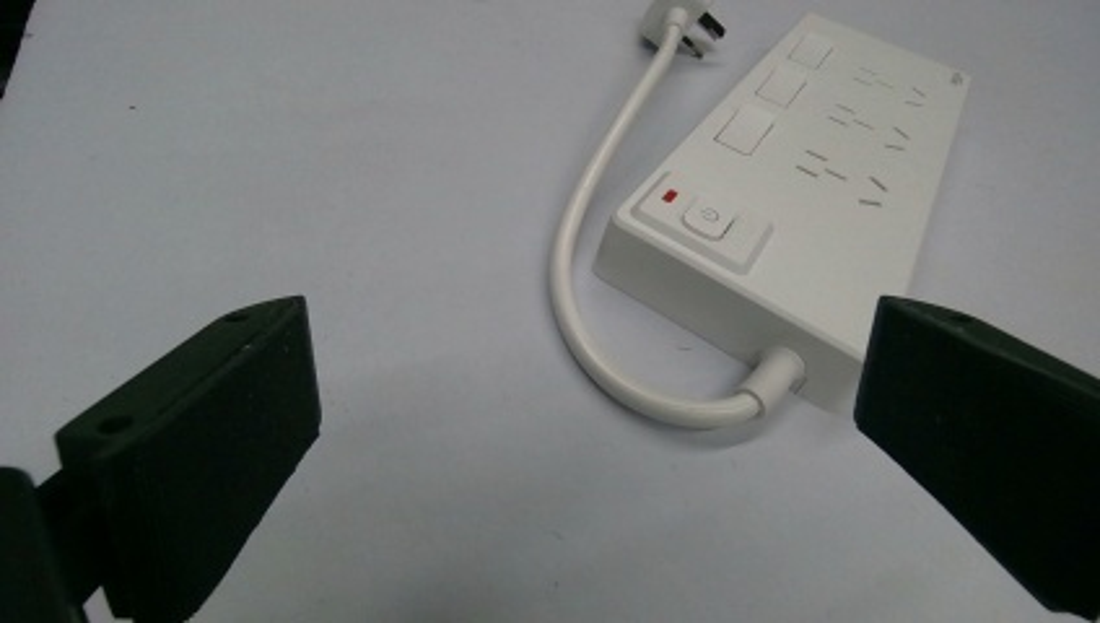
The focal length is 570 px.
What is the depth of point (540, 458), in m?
0.14
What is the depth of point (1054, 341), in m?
0.20
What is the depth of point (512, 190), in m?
0.21
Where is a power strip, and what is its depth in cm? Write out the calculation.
Position in the image: (792, 183)
Edges: (684, 141), (916, 252)
Size in pixels = sqrt((916 - 684)^2 + (252 - 141)^2) = 257 px
Real size: about 8.3 cm
Distance from the camera = focal length * real size / size in pixels = 570 * 8.3 / 257 = 18.4 cm
